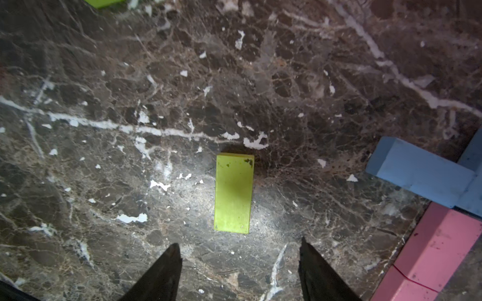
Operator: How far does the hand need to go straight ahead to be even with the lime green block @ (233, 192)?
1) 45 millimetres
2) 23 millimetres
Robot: 1) 45 millimetres
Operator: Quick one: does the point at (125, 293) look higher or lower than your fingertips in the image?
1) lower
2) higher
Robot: 1) lower
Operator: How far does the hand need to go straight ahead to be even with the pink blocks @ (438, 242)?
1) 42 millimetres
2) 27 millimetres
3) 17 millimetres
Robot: 2) 27 millimetres
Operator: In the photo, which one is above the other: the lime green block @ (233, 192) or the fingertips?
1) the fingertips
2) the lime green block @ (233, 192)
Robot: 2) the lime green block @ (233, 192)
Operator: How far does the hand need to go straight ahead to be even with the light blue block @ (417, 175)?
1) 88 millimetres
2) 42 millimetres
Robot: 2) 42 millimetres
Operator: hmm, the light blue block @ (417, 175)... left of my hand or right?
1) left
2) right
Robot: 2) right
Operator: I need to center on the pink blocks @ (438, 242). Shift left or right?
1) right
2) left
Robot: 1) right
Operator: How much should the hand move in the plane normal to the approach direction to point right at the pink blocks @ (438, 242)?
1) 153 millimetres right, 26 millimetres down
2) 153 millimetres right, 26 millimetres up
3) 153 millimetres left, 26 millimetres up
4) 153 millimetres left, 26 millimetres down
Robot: 1) 153 millimetres right, 26 millimetres down
